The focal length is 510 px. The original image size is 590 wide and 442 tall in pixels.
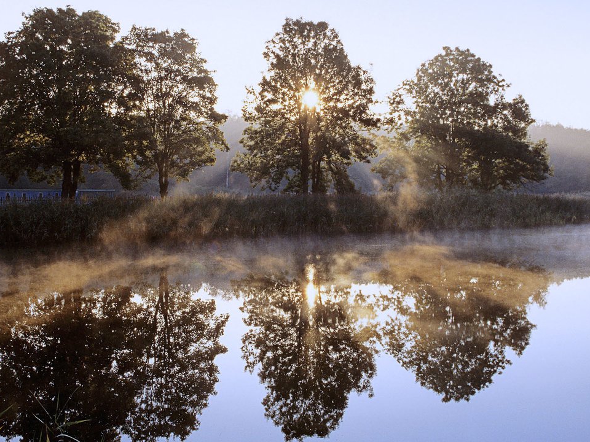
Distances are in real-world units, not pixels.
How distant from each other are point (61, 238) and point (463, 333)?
14.0 m

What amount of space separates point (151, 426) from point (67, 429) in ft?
2.26

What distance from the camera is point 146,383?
5.23m

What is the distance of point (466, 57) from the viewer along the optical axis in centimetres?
3660

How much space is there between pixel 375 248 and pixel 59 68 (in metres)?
20.2

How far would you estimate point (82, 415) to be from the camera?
4.51 m

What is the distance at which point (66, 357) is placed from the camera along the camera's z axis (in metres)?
5.84

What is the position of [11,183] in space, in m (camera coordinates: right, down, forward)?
(-16.61, -2.22, 29.44)

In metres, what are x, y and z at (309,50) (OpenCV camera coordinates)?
(0.82, -9.86, 29.68)

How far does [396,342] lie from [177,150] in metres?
27.3

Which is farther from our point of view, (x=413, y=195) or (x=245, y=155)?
(x=245, y=155)

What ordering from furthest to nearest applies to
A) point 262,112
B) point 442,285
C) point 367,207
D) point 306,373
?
point 262,112
point 367,207
point 442,285
point 306,373

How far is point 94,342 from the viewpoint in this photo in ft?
21.0

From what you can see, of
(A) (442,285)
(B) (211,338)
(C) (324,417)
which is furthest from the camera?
(A) (442,285)

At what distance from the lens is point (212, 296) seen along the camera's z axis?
30.7 ft

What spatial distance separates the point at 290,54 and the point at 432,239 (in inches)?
604

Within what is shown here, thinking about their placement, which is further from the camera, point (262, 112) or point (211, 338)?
point (262, 112)

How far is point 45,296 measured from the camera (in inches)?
351

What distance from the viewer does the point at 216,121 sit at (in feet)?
108

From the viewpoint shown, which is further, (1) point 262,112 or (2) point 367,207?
(1) point 262,112

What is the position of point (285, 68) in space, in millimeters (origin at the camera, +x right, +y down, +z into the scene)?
(-558, -8778, 29553)

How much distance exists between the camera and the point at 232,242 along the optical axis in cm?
1820

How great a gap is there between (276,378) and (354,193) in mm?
22478
